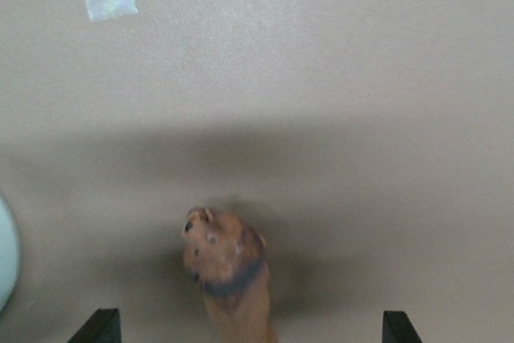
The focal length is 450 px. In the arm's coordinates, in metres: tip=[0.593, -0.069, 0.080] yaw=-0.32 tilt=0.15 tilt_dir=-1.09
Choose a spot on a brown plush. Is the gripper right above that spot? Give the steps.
Brown plush: pixel (225, 259)
Where the gripper would land: (250, 281)
Error right in the image ≈ -0.010 m
Error up in the image ≈ 0.011 m
Image right, in the arm's axes = (cos(yaw), sin(yaw)) = (cos(-0.32), sin(-0.32)) = (0.949, -0.315)
Image up, in the arm's axes = (-sin(yaw), cos(yaw)) = (0.315, 0.949)
Move = error right * image right + error up * image up = -0.010 * (0.949, -0.315) + 0.011 * (0.315, 0.949) = (-0.006, 0.014) m
Target = tip + move = (0.593, -0.069) + (-0.006, 0.014) = (0.587, -0.055) m
Distance to move = sqrt((-0.006)^2 + 0.014^2) = 0.015 m
Lined up (within 0.02 m)? 0.015 < 0.02, so yes
